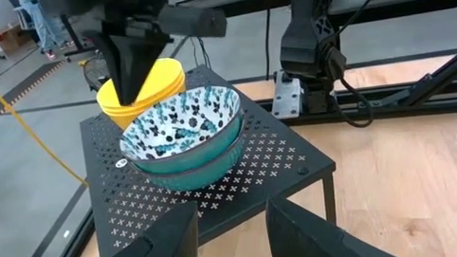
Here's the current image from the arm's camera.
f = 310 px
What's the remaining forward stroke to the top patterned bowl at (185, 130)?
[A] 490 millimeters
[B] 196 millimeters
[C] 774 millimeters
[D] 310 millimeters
B
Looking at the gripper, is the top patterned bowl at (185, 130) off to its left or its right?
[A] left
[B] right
A
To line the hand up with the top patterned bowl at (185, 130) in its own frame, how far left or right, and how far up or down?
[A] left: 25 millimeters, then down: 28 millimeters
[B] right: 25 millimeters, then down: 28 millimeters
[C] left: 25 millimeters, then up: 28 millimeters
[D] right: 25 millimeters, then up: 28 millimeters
A
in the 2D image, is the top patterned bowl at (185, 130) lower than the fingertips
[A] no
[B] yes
A
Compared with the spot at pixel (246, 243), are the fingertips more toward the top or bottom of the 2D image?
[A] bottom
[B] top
B
